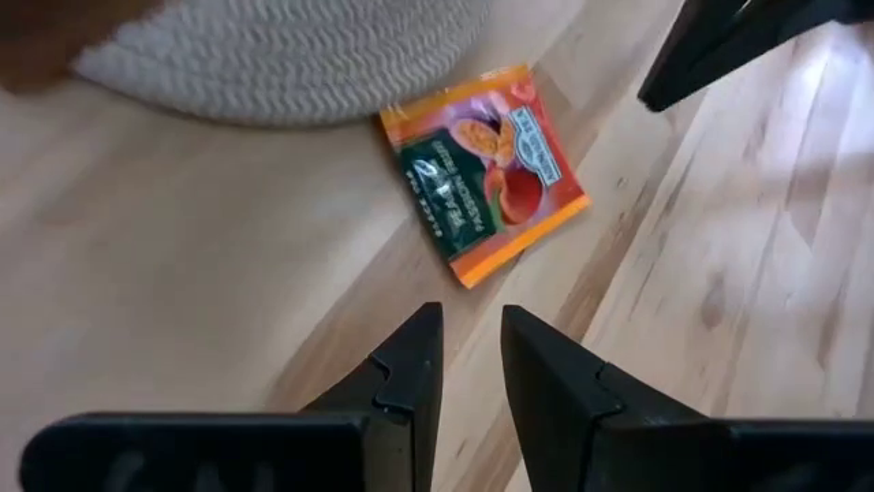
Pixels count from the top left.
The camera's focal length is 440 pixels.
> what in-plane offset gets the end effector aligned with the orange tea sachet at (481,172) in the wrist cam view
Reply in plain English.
Translate 0.005 m right and 0.027 m up.
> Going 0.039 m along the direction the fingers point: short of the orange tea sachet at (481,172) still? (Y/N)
Y
